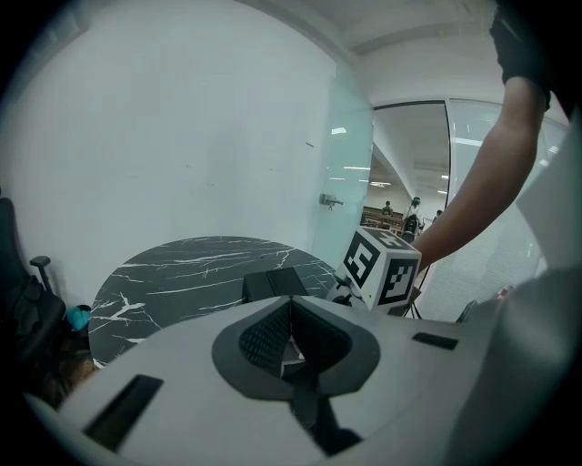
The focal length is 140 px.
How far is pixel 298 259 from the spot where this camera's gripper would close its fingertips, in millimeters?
509

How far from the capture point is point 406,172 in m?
3.016

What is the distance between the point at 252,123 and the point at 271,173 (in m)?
0.330

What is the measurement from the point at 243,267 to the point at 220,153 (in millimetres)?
609

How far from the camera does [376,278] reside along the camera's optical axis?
121 millimetres

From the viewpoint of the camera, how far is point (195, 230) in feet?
2.146

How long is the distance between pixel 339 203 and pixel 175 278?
1.057 meters

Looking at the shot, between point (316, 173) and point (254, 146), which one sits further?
point (316, 173)

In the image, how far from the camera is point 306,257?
64.9cm

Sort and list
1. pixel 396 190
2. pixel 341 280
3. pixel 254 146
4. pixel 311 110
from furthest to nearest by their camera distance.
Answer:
pixel 396 190
pixel 311 110
pixel 254 146
pixel 341 280

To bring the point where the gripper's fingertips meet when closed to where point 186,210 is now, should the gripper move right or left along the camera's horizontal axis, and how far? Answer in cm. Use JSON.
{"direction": "left", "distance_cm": 54.7}

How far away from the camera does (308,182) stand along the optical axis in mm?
1027

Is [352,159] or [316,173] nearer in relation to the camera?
[316,173]

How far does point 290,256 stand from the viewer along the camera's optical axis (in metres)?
0.633

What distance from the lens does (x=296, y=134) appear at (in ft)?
2.813

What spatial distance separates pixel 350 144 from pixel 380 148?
1.430 m

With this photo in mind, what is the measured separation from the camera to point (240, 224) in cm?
80.3

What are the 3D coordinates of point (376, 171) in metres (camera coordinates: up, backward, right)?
(1.862, -3.690, 2.644)

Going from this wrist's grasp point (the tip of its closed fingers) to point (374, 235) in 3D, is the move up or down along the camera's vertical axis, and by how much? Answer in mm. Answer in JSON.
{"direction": "up", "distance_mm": 49}

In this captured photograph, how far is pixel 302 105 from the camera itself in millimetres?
804

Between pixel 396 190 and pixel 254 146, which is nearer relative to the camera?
pixel 254 146

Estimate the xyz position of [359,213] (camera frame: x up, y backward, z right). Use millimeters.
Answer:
(213, -1538, 820)

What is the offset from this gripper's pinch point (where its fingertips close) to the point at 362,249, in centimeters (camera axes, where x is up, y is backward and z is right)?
(3.1, -4.0, 7.6)

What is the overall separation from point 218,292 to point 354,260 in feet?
1.110

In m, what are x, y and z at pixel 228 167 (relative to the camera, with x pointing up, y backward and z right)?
(0.350, -0.682, -0.345)

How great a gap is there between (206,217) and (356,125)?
1.605m

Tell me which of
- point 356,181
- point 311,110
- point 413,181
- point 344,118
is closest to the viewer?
point 311,110
